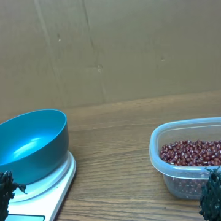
[request] Would the hand remain short of the white scale located at <48, 190> following a 300 mm forward move along its axis? Yes or no?
[reply] No.
[request] which way to nudge the arm for the blue bowl located at <20, 147>, left or right
[reply] Left.
[request] Is the white scale located at <48, 190> left or right of the gripper, and by how much, in mm?
[reply] Left by 101 mm.
[request] Up or down relative to the camera picture to get the arm pointing at the white scale located at <48, 190>?
[reply] Down.
